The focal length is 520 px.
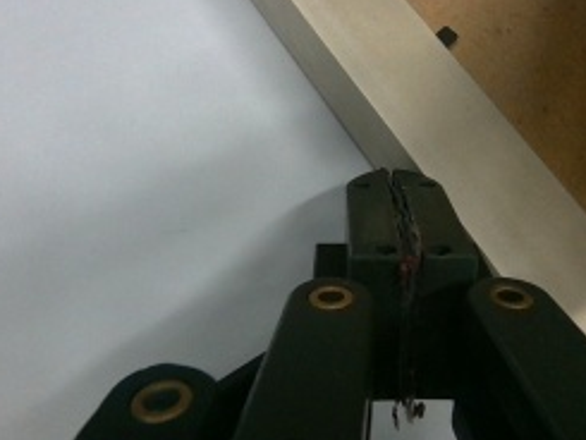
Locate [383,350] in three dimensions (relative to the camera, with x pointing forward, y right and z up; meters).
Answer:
(0.080, 0.014, -0.020)

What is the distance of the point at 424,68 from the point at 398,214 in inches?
1.74

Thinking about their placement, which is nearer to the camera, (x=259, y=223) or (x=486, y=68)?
(x=259, y=223)

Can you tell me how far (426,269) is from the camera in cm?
7.5

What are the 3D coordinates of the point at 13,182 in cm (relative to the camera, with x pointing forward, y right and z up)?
(11.9, -6.1, 0.8)

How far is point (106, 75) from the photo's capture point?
129 mm

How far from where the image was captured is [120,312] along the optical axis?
110 mm

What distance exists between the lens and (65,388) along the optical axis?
10.4cm

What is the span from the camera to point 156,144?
12.4 centimetres

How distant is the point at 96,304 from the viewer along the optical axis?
0.110 metres

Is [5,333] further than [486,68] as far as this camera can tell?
No

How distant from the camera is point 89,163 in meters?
0.121

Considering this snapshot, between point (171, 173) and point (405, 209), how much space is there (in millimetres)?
58

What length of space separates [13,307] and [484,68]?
134 mm

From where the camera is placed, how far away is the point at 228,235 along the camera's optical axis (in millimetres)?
117

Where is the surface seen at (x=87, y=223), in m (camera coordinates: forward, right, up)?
(0.116, -0.044, -0.001)

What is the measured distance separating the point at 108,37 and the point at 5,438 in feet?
0.301

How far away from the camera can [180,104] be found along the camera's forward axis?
0.128 m

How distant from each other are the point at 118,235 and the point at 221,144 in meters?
0.031

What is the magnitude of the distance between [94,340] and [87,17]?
0.081 metres

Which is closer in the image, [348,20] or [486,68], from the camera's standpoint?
[348,20]
